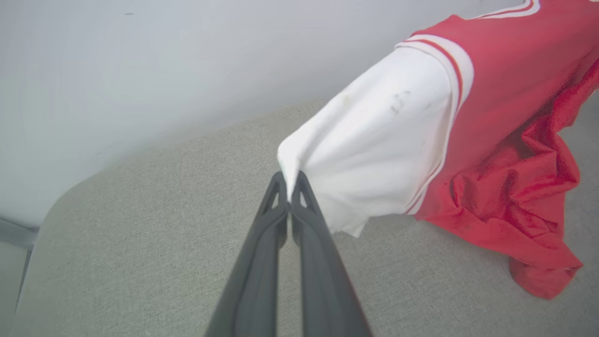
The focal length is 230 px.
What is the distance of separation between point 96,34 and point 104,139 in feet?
0.813

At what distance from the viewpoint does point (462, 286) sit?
23.0 centimetres

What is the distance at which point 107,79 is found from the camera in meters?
0.427

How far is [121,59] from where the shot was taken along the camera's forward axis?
1.350 feet

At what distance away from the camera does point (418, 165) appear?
0.501ft

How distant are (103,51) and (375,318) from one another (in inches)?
22.80

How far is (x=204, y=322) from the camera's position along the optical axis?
0.230 meters

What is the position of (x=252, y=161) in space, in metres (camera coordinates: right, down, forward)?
(-0.071, 0.000, 0.350)

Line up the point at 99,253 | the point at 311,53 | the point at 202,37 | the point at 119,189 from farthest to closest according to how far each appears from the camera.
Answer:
the point at 311,53 > the point at 202,37 > the point at 119,189 > the point at 99,253

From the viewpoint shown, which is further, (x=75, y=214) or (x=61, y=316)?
(x=75, y=214)

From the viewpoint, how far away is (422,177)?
0.521 feet

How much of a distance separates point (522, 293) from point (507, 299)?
2.0cm

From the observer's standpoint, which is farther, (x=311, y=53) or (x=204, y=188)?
(x=311, y=53)

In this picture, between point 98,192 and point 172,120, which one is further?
point 172,120

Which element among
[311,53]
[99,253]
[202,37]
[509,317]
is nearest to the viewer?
[509,317]

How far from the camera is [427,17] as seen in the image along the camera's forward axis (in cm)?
57.2

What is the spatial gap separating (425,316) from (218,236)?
24.2 cm

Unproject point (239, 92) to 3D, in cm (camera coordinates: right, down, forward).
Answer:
(-14.4, -16.6, 55.1)

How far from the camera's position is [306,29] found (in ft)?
1.619

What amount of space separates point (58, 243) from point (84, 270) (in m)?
0.085

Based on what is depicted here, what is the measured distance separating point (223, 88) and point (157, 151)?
0.213m

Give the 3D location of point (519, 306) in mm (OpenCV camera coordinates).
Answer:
(225, 150, 218)

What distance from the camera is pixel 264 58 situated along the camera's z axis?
51.1 centimetres
